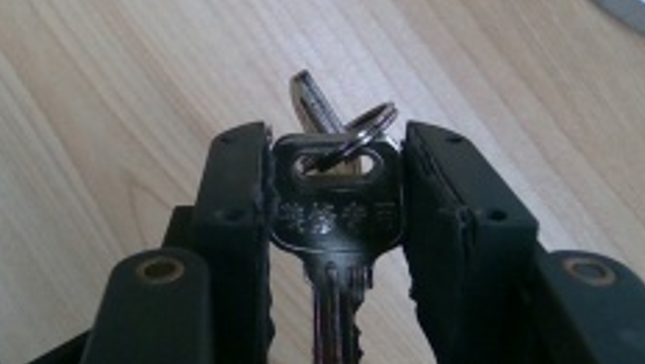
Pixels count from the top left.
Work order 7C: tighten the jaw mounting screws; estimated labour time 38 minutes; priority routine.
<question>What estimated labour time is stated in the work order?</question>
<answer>38 minutes</answer>
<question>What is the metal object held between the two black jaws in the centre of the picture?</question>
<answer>A key</answer>
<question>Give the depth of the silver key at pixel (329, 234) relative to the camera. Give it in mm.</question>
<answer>It's roughly 88 mm from the lens.</answer>
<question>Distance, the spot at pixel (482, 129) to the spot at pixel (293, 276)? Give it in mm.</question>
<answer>Straight line: 83 mm.</answer>
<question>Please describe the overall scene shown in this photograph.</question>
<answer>Two black gripper jaws extend from the lower part of the image and hold a metal key by its head. A metal ring passes through the hole in the key, and another slender metal item is visible behind it. The background is a light surface with a wood-grain pattern.</answer>
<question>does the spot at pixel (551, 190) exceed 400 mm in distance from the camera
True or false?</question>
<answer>False.</answer>
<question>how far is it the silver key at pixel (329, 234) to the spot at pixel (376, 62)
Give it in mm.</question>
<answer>Roughly 134 mm in a straight line.</answer>
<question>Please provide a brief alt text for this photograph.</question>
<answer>A black gripper holds a metal key on a ring above a pale wood-grain surface.</answer>
